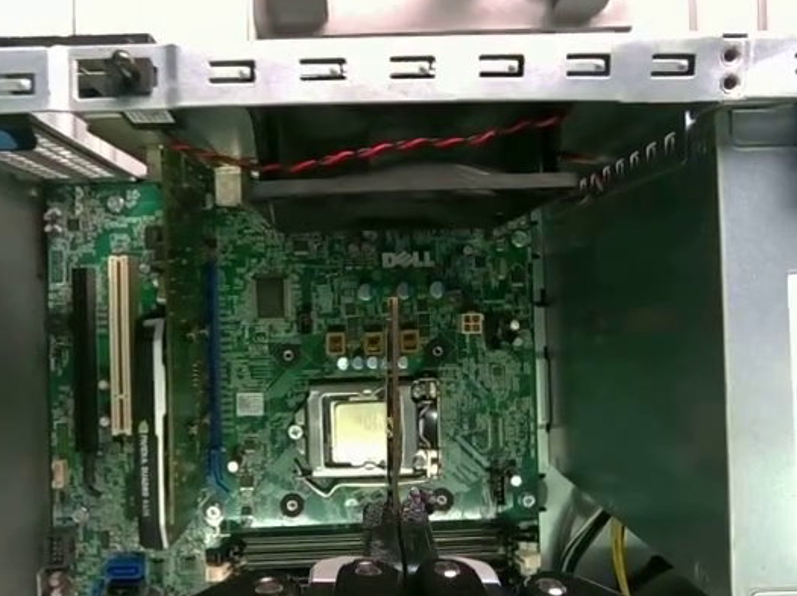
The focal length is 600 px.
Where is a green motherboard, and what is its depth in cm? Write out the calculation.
Location: (260, 436)
Opposite edges: (51, 402), (534, 384)
Span in the image = sqrt((534 - 51)**2 + (402 - 384)**2) = 483 px
True span ~ 24.2 cm
Depth = focal length * true span / span in the image = 600 * 24.2 / 483 = 30.1 cm
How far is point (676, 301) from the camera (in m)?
0.188
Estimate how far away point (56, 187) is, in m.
0.301
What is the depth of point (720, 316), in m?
0.165
